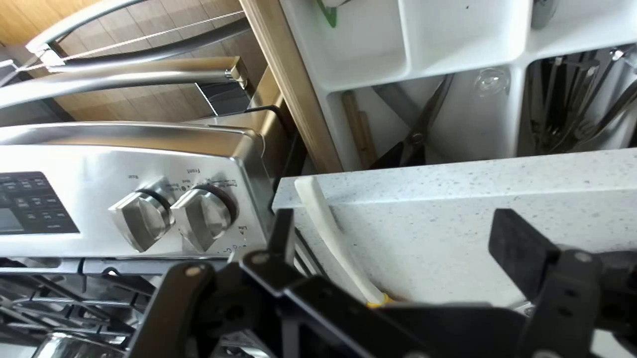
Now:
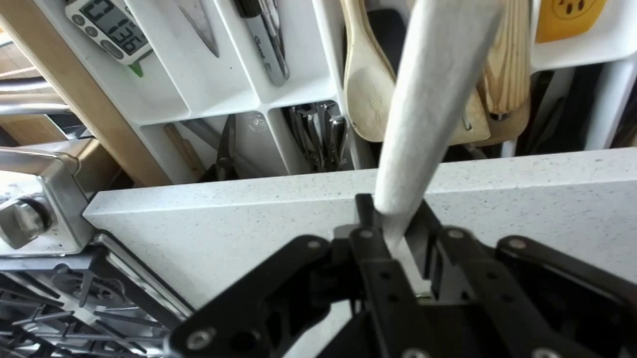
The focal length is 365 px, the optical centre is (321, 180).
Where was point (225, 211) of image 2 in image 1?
[492, 202]
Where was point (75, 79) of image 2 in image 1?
[278, 27]
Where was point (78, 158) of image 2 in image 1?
[261, 135]
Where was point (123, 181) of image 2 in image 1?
[294, 165]
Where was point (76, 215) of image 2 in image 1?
[265, 208]
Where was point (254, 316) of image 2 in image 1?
on the gripper
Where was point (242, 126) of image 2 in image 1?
[454, 89]
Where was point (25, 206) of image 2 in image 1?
[210, 196]
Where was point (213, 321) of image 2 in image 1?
on the gripper
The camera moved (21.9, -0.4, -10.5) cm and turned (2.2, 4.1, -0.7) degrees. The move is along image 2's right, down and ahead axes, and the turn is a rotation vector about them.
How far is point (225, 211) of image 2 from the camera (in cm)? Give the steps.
In image 1: (492, 202)
Lens distortion: small
With the camera's turn undone = (492, 202) rotated by (-2.2, -4.1, 0.7) degrees = (461, 217)
Disparity in x = 461 - 225 = 236 px
Pixels from centre = 461 - 321 = 140 px
Depth = (focal length * move right - pixels from centre * move ahead) / disparity = (365 * 21.9 - 140 * (-10.5)) / 236 = (7993.5 - (-1470)) / 236 = 9463.5 / 236 = 40.1 cm
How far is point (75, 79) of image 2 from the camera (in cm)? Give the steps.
In image 1: (278, 27)
Lens distortion: small
With the camera's turn undone = (278, 27) rotated by (-2.2, -4.1, 0.7) degrees = (254, 41)
Disparity in x = 254 - 75 = 179 px
Pixels from centre = 254 - 321 = -67 px
Depth = (focal length * move right - pixels from centre * move ahead) / disparity = (365 * 21.9 - (-67) * (-10.5)) / 179 = (7993.5 - 703.5) / 179 = 7290 / 179 = 40.7 cm
